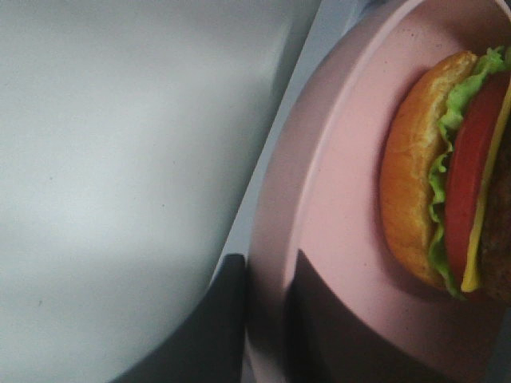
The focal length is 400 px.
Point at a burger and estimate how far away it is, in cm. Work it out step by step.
Location: (445, 175)
Opposite edges: (445, 58), (445, 289)
Size in pixels = 289 - 58 = 231 px
Real size ≈ 9.1 cm
Depth = focal length × real size / size in pixels = 400 × 9.1 / 231 = 15.8 cm
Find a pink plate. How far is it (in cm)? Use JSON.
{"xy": [318, 203], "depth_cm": 14.1}
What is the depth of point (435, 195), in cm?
15.3
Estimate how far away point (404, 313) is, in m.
0.176
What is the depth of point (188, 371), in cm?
6.0
